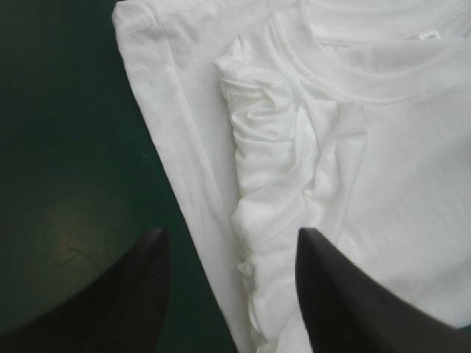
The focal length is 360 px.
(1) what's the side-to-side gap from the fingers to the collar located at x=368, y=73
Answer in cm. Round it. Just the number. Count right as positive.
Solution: +10
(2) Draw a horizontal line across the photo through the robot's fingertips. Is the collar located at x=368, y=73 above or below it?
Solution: above
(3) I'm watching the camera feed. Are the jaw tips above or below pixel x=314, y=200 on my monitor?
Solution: below
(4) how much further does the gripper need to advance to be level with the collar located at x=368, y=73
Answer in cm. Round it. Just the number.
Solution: 17
